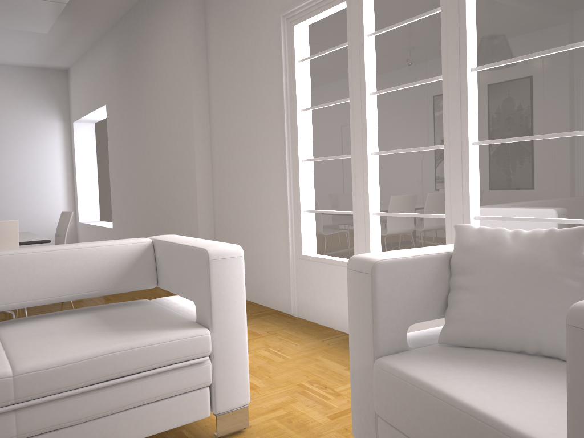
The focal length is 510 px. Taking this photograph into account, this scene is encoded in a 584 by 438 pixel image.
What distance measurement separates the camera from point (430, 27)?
3.01m

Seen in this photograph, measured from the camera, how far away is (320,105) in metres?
3.88

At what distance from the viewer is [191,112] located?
5.28m

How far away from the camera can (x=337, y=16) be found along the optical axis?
12.1ft

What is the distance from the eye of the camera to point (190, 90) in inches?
208

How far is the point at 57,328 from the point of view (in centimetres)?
219

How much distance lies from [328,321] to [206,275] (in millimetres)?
1926

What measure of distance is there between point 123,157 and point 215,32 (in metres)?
2.92

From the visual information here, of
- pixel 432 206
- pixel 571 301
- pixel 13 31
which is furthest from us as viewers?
pixel 13 31

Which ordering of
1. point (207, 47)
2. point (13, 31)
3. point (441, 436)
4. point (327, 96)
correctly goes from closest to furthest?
point (441, 436) < point (327, 96) < point (207, 47) < point (13, 31)

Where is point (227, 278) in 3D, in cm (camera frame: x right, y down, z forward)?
(-28, 31, 221)

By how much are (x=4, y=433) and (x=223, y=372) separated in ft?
2.74

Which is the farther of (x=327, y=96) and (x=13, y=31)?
(x=13, y=31)

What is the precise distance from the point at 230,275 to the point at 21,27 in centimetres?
622

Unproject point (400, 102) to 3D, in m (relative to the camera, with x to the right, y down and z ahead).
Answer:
(0.69, -0.68, 3.23)

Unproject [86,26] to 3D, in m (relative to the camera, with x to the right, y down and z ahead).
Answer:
(-2.97, -2.63, 7.32)

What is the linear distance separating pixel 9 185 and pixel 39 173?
21.7 inches

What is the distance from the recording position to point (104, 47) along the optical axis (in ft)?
25.5

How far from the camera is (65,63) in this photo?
935 cm

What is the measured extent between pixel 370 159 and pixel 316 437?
1.88 metres

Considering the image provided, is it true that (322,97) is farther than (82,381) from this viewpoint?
Yes

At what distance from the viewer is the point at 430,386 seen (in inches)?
59.6

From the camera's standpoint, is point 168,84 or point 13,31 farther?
point 13,31
